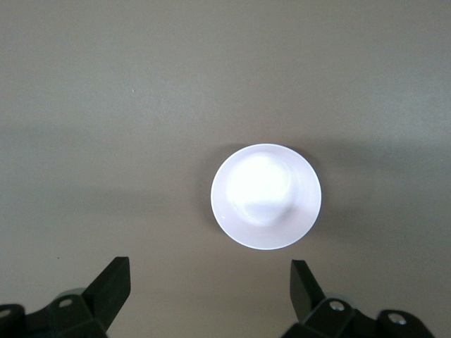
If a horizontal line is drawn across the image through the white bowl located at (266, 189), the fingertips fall below it.
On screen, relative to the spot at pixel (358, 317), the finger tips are higher.
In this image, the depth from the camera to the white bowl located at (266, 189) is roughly 339 mm.
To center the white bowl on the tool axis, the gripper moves 58 mm right and 25 mm up.
